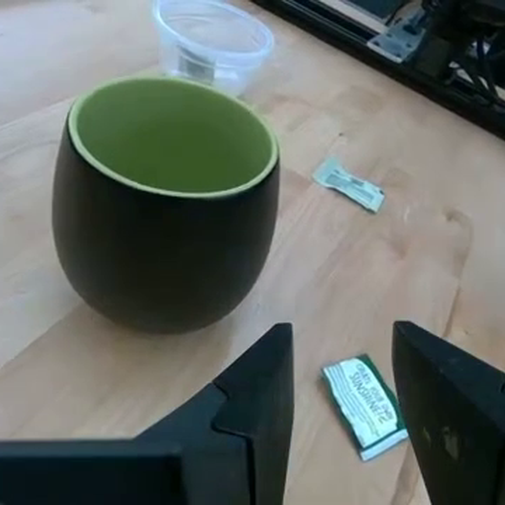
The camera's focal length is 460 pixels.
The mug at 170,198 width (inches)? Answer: ~3.7 inches
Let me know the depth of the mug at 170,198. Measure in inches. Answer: ~6.4 inches
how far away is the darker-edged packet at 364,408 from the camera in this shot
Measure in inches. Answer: ~9.7 inches
